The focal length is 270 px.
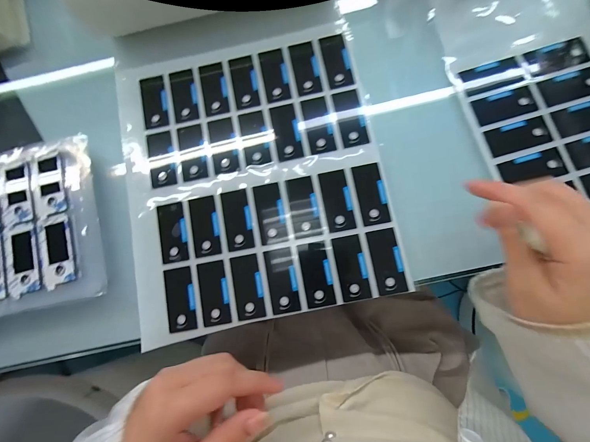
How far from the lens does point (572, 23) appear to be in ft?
0.938

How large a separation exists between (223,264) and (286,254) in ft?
0.203

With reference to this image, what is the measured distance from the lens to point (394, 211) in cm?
26.0

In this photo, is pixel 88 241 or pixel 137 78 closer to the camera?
pixel 88 241

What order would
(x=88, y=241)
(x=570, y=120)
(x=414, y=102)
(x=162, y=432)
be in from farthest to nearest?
(x=570, y=120) > (x=414, y=102) > (x=88, y=241) > (x=162, y=432)

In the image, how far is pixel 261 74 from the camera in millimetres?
291

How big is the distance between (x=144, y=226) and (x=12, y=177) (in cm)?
12.8

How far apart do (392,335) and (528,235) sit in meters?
0.255

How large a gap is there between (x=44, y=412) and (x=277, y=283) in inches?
30.14

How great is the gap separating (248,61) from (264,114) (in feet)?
0.205

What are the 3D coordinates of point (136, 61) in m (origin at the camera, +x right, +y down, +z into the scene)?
(-0.172, -0.173, 0.299)

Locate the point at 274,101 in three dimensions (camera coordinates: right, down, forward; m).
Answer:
(-0.022, -0.123, 0.286)

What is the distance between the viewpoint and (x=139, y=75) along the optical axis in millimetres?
294

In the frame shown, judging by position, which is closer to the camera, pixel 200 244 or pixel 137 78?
pixel 200 244

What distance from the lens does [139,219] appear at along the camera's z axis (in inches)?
10.67

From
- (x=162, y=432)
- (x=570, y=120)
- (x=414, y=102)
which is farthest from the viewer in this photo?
(x=570, y=120)

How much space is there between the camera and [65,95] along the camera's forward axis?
1.019 ft

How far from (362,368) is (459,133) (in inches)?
10.76

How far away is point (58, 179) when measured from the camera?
253mm

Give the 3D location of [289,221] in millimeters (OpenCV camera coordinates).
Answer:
(-5, 1, 265)

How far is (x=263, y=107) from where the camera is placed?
28.6cm

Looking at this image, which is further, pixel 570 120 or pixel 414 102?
pixel 570 120

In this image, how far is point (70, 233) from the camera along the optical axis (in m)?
0.245
